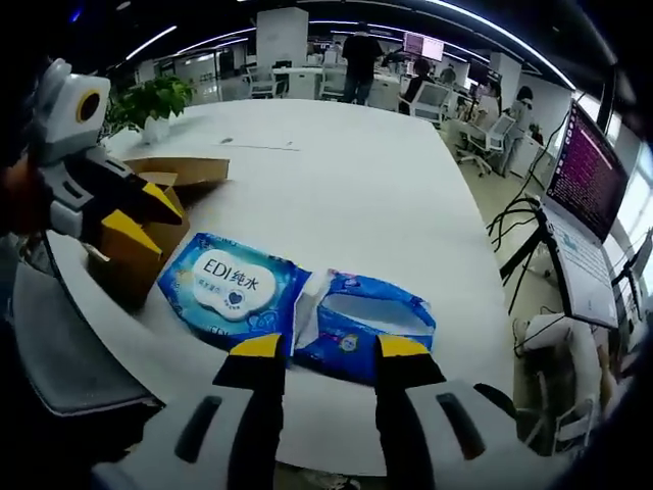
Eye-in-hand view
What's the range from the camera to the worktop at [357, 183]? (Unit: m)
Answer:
~0.422 m
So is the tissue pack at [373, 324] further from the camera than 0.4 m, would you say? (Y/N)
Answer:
N
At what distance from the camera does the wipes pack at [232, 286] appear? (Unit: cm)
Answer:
~22.0 cm
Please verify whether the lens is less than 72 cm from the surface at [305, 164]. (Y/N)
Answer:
Y
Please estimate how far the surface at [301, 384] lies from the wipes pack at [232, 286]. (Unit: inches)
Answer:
~5.1 in
